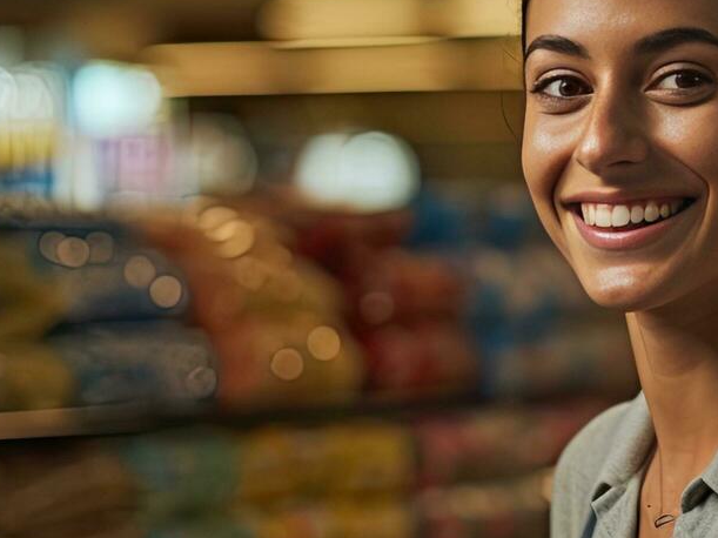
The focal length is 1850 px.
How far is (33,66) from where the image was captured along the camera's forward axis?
4.12 meters

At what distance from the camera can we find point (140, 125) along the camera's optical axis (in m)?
7.14

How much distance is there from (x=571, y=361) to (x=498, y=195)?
1.42 ft

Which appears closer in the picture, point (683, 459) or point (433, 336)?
point (683, 459)

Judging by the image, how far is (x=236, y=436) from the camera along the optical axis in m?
3.51

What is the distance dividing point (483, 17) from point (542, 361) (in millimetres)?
3797

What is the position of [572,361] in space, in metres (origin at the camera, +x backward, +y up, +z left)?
(-3.97, -0.20, -0.46)

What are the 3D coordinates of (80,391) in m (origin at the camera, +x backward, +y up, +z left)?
(-3.18, -0.21, 0.46)

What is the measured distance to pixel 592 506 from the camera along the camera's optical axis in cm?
160

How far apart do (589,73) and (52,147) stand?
263 cm

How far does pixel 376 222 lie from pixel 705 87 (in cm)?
251

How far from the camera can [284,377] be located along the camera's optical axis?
11.5 feet

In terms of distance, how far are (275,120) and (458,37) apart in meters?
2.00

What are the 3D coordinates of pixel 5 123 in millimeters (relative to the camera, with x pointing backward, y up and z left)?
(-3805, 288, 695)

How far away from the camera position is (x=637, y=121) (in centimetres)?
142

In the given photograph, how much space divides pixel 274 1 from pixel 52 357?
5274 millimetres

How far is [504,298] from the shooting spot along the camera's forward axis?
12.7ft

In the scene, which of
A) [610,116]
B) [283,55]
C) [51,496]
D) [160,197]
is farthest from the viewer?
[283,55]

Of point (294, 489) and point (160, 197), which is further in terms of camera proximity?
point (160, 197)

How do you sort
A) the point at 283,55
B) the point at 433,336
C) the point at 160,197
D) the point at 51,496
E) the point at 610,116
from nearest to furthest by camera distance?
the point at 610,116
the point at 51,496
the point at 433,336
the point at 160,197
the point at 283,55

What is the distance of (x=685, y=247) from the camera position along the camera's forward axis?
1.40 meters

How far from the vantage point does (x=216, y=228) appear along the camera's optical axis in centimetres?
366
